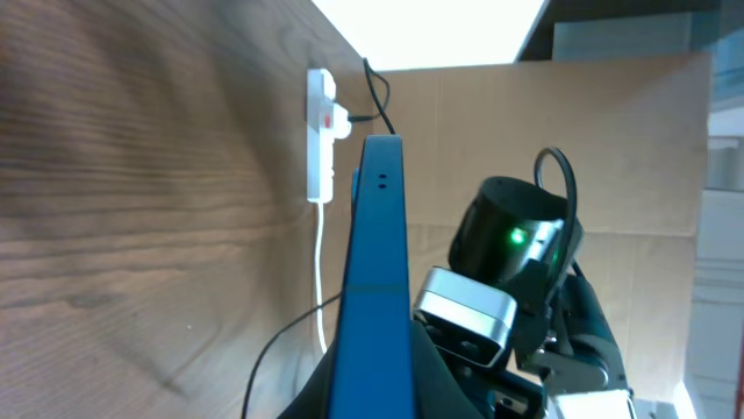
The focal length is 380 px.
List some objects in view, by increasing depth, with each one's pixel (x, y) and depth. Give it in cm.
white power strip: [328, 121], 56.9 cm
brown cardboard sheet: [632, 133], 85.8 cm
brown cardboard sheet: [642, 284], 89.5 cm

